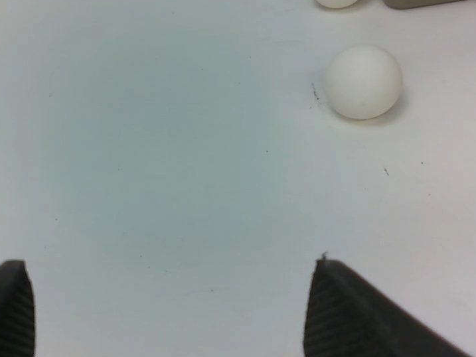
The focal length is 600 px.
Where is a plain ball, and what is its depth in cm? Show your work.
Position in the image: (363, 81)
Endpoints: (324, 82), (402, 82)
Span in pixels = 402 − 324 = 78 px
Actual span ≈ 3.9 cm
Distance = focal length × actual span ÷ span in pixels = 600 × 3.9 ÷ 78 = 30.0 cm
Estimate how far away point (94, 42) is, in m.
0.437
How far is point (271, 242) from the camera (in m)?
0.283
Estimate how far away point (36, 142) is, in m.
0.365
